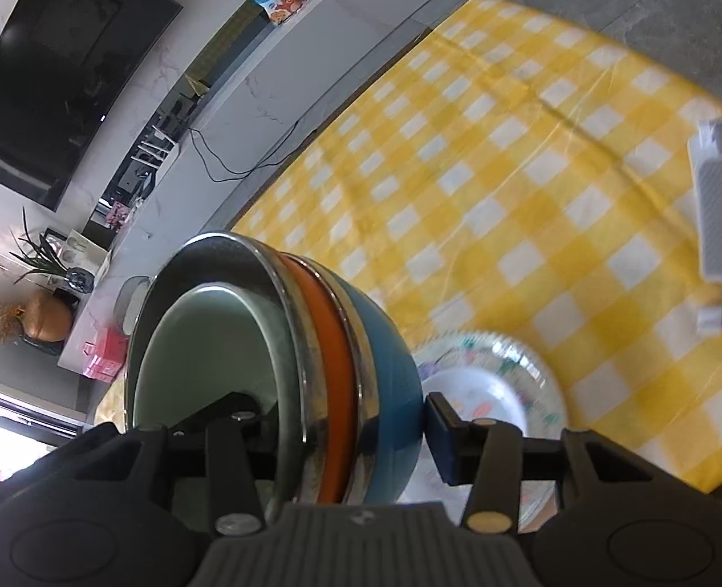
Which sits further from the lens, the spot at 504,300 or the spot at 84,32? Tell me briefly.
That's the spot at 84,32.
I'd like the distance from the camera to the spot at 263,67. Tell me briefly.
Looks like 146.5 centimeters.
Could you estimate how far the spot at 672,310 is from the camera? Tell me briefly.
It's 20.4 centimeters away.
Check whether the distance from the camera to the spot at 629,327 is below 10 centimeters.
No
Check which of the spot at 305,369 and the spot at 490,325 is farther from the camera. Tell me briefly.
That would be the spot at 490,325.
